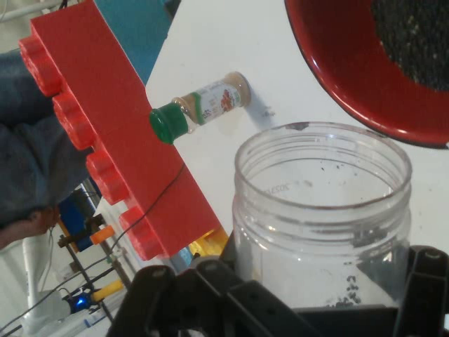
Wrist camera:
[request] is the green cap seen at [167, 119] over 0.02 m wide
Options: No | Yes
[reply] Yes
